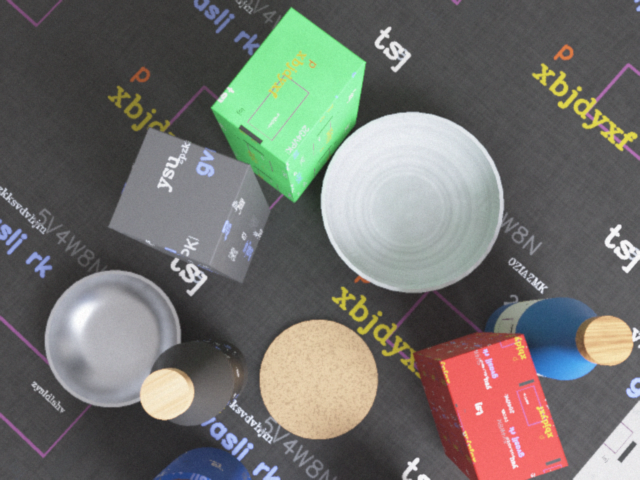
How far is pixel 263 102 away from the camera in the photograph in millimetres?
565

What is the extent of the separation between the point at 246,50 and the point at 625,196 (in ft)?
1.23

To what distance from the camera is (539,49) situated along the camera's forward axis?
2.470 ft

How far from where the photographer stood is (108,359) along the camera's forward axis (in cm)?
71.9

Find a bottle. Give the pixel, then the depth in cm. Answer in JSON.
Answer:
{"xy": [194, 381], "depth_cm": 52.1}

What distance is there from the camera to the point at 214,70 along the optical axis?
0.75m

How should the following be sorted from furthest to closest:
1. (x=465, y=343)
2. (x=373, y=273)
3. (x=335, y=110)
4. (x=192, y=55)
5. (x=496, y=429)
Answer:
(x=192, y=55) → (x=373, y=273) → (x=465, y=343) → (x=335, y=110) → (x=496, y=429)

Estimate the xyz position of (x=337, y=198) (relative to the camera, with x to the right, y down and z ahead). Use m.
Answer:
(0.016, -0.037, 0.715)

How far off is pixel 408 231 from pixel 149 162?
284mm

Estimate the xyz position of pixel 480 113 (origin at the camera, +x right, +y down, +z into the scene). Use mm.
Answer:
(149, -117, 746)

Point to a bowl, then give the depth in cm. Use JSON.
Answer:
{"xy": [412, 202], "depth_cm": 73.4}

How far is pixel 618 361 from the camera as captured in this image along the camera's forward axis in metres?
0.49

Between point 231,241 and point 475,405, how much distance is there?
20.4 centimetres

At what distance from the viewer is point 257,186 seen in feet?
1.96

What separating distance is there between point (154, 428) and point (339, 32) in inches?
15.73

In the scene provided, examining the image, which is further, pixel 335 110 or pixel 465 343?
pixel 465 343

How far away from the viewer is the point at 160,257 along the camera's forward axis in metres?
0.73

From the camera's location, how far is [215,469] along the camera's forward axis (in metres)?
0.62
